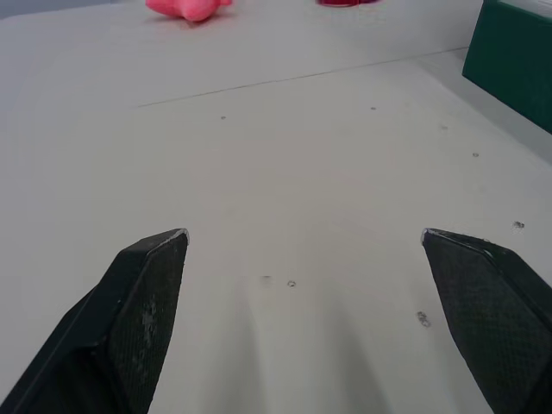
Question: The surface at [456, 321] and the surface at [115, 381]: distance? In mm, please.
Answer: 77 mm

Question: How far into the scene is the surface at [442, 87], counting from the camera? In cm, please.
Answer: 28.2 cm

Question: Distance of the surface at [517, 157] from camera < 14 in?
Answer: yes

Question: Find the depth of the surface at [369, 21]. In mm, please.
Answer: 410 mm

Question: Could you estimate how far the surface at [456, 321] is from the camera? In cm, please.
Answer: 8.4 cm

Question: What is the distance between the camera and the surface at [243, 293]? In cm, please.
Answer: 15.8 cm

